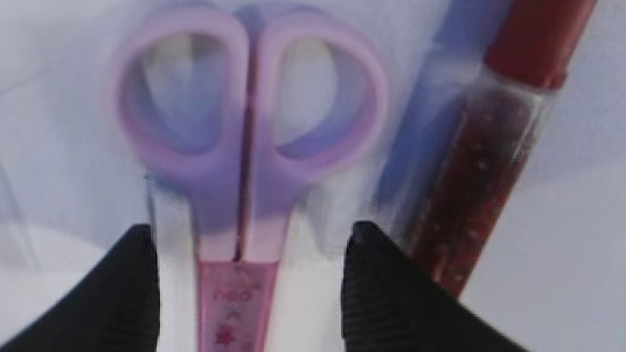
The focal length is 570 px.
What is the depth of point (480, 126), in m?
0.106
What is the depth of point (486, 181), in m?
0.108
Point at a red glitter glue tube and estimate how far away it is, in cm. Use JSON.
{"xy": [523, 74], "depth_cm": 10.0}
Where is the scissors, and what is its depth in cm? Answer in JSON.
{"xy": [243, 181], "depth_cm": 11.5}
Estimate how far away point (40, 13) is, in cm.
10.2
